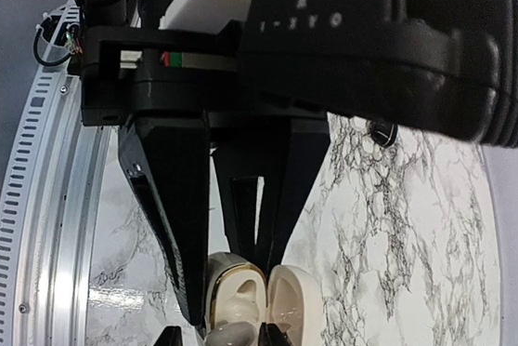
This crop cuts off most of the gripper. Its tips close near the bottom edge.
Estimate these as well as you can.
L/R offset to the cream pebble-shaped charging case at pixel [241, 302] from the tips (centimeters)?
Right 0.7 cm
